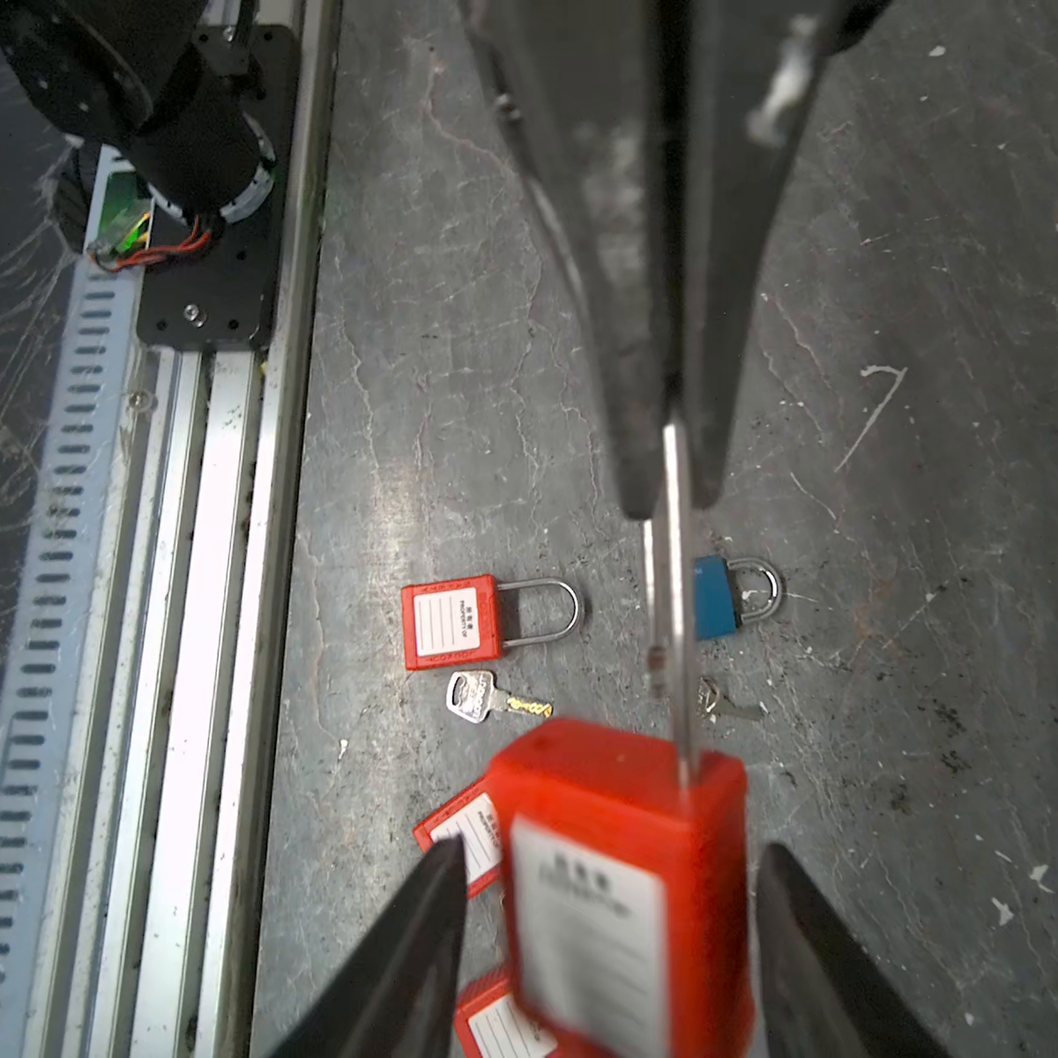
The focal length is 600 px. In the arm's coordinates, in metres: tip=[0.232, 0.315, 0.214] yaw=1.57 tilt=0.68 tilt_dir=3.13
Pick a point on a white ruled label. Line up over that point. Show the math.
White ruled label: at (591, 905)
Where the gripper would land: (604, 870)
Offset right in the picture ≈ -0.002 m
Offset up in the picture ≈ -0.002 m
Picture right, in the arm's axes = (cos(yaw), sin(yaw)) = (cos(1.57), sin(1.57)) = (0.001, 1.000)
Picture up, in the arm's axes = (-sin(yaw), cos(yaw)) = (-1.000, 0.001)
Move = offset right * picture right + offset up * picture up = -0.002 * (0.001, 1.000) + (-0.002) * (-1.000, 0.001) = (0.002, -0.002) m
Goal = tip + move = (0.232, 0.315) + (0.002, -0.002) = (0.234, 0.313) m
Distance to move = sqrt(0.002^2 + (-0.002)^2) = 0.003 m
Lined up before moving (within 0.02 m)? 0.003 < 0.02, so yes
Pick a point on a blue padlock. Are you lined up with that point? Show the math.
Blue padlock: at (720, 614)
Where the gripper would land: (604, 870)
Offset right in the picture ≈ 0.058 m
Offset up in the picture ≈ 0.053 m
Picture right, in the arm's axes = (cos(yaw), sin(yaw)) = (cos(1.57), sin(1.57)) = (0.001, 1.000)
Picture up, in the arm's axes = (-sin(yaw), cos(yaw)) = (-1.000, 0.001)
Move = offset right * picture right + offset up * picture up = 0.058 * (0.001, 1.000) + 0.053 * (-1.000, 0.001) = (-0.053, 0.058) m
Goal = tip + move = (0.232, 0.315) + (-0.053, 0.058) = (0.179, 0.373) m
Distance to move = sqrt((-0.053)^2 + 0.058^2) = 0.079 m
Lined up (within 0.02 m)? 0.079 >= 0.02, so no
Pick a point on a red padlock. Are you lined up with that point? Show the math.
Red padlock: at (450, 611)
Where the gripper would land: (604, 870)
Offset right in the picture ≈ -0.073 m
Offset up in the picture ≈ 0.055 m
Picture right, in the arm's axes = (cos(yaw), sin(yaw)) = (cos(1.57), sin(1.57)) = (0.001, 1.000)
Picture up, in the arm's axes = (-sin(yaw), cos(yaw)) = (-1.000, 0.001)
Move = offset right * picture right + offset up * picture up = -0.073 * (0.001, 1.000) + 0.055 * (-1.000, 0.001) = (-0.055, -0.073) m
Goal = tip + move = (0.232, 0.315) + (-0.055, -0.073) = (0.177, 0.242) m
Distance to move = sqrt((-0.055)^2 + (-0.073)^2) = 0.091 m
Lined up (within 0.02 m)? 0.091 >= 0.02, so no
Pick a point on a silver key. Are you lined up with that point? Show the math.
Silver key: at (473, 696)
Where the gripper would land: (604, 870)
Offset right in the picture ≈ -0.064 m
Offset up in the picture ≈ 0.017 m
Picture right, in the arm's axes = (cos(yaw), sin(yaw)) = (cos(1.57), sin(1.57)) = (0.001, 1.000)
Picture up, in the arm's axes = (-sin(yaw), cos(yaw)) = (-1.000, 0.001)
Move = offset right * picture right + offset up * picture up = -0.064 * (0.001, 1.000) + 0.017 * (-1.000, 0.001) = (-0.017, -0.064) m
Goal = tip + move = (0.232, 0.315) + (-0.017, -0.064) = (0.215, 0.251) m
Distance to move = sqrt((-0.017)^2 + (-0.064)^2) = 0.066 m
Lined up (within 0.02 m)? 0.066 >= 0.02, so no
